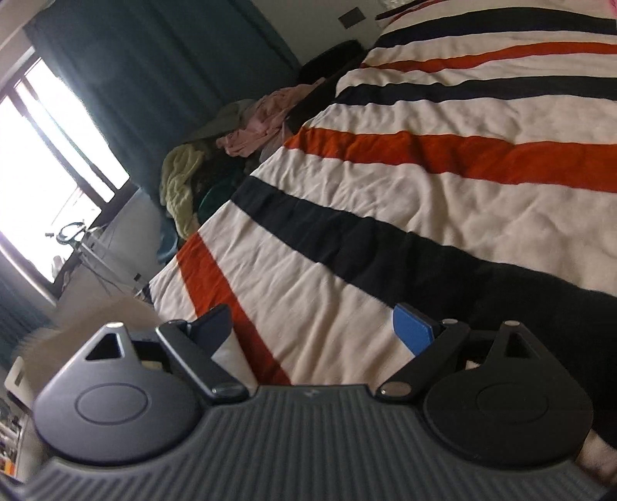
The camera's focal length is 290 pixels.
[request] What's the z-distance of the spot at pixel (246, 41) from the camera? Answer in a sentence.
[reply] The estimated depth of the spot at pixel (246, 41) from the camera is 63.9 in.
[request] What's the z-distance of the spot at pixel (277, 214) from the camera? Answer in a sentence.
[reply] The estimated depth of the spot at pixel (277, 214) from the camera is 21.4 in.
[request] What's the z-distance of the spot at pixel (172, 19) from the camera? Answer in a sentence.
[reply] The estimated depth of the spot at pixel (172, 19) from the camera is 51.8 in.
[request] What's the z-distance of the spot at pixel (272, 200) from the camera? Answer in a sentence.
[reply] The estimated depth of the spot at pixel (272, 200) from the camera is 23.3 in.
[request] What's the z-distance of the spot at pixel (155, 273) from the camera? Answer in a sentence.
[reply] The estimated depth of the spot at pixel (155, 273) from the camera is 65.3 in.
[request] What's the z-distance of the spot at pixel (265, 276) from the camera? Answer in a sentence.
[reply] The estimated depth of the spot at pixel (265, 276) from the camera is 16.6 in.
